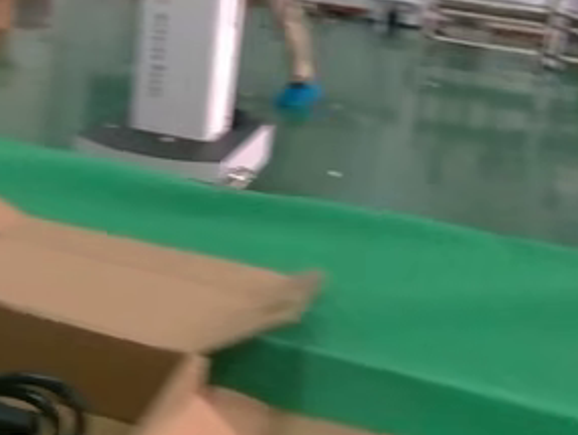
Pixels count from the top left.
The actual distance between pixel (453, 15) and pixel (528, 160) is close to 2.57 meters.
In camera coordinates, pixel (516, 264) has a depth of 0.69 meters.
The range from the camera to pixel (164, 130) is 2.63 meters.
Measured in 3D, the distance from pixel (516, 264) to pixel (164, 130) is 2.06 meters.
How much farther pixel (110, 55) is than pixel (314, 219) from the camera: 4.03 meters.
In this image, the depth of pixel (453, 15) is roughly 5.93 meters.
